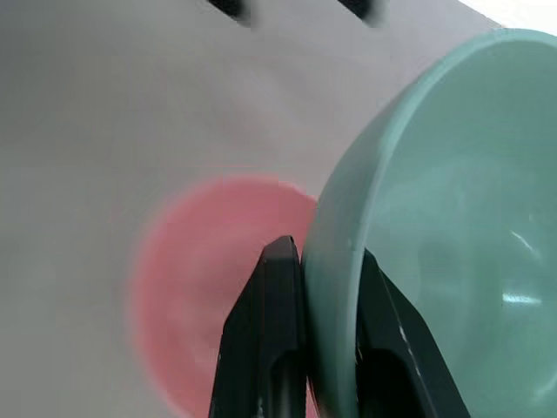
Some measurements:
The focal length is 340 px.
Q1. For the log: distance between the green bowl at 452,226 and the point at 399,336? In mm, please.
A1. 89 millimeters

Q2. Camera distance of the green bowl at 452,226? In mm, please.
A2. 134 millimeters

Q3. Give me the depth of the point at 456,193. In mm, please.
A3. 129 millimeters

Q4. Distance to the point at 484,243 exceeds distance to the point at 399,336 by how much? In mm, please.
A4. 81 millimeters

Q5. The point at 282,289 nearer to the lens than the point at 522,264? Return a boolean.
A5. True

Q6. Could you figure out which of the point at 488,263 and the point at 345,162 is farther away?
A6. The point at 488,263

Q7. What is the Euclidean distance between the point at 345,162 and the point at 522,264? In mm, please.
A7. 117 millimeters

Q8. What's the straight distance from the point at 282,289 over to the point at 456,193? In mm, please.
A8. 94 millimeters

